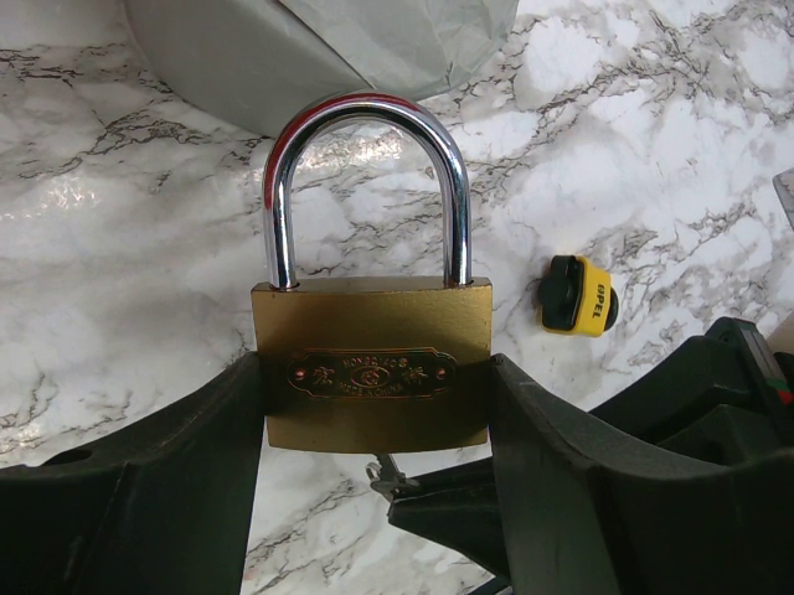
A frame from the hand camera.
(1) If the gripper ignored the item closer to the image's bottom edge, which of the brass padlock or the shackle would it pick?
Solution: the shackle
(2) With y measured downward from the top of the image, whose center has the higher y number, the shackle or the brass padlock?
Solution: the brass padlock
